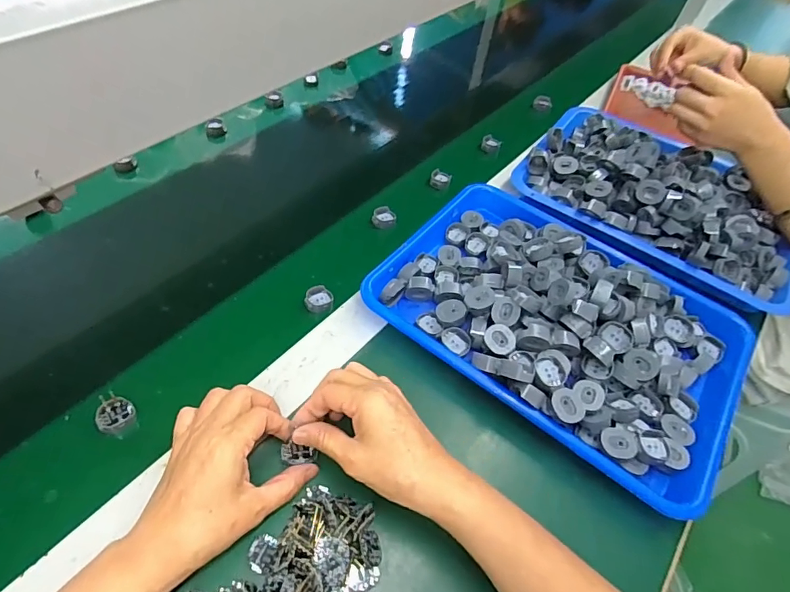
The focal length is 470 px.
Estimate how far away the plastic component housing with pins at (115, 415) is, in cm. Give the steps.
Endpoints: (95, 413), (136, 413)
Physical size ≈ 3.6 cm
Size in pixels = 136 - 95 = 41 px
Depth = focal length · physical size / size in pixels = 470 · 3.6 / 41 = 41.3 cm
